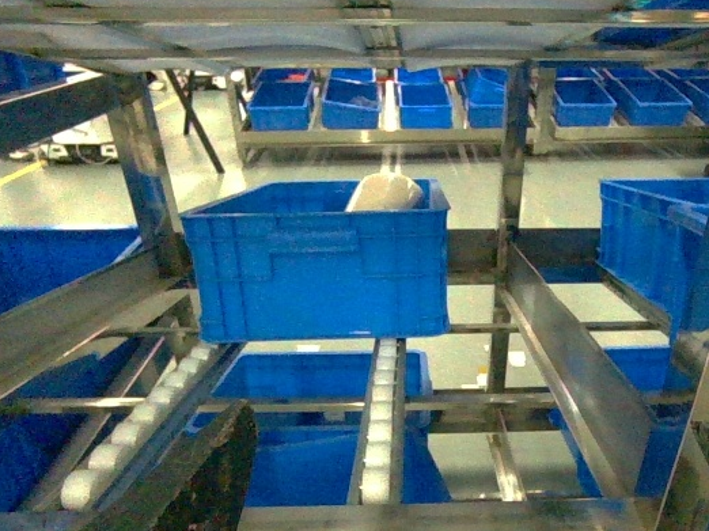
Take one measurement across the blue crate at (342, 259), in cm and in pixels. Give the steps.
Physical size ≈ 29.8 cm
Edge pixels: (195, 264), (446, 256)
Size in pixels = √((446 - 195)² + (264 - 256)²) = 251 px
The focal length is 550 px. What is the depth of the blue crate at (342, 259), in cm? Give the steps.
Depth = focal length · physical size / size in pixels = 550 · 29.8 / 251 = 65.3 cm
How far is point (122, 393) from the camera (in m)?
0.97
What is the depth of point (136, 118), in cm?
89.0
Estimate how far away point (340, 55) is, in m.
0.66
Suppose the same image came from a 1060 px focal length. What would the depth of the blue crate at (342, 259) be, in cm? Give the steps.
Depth = focal length · physical size / size in pixels = 1060 · 29.8 / 251 = 125.8 cm
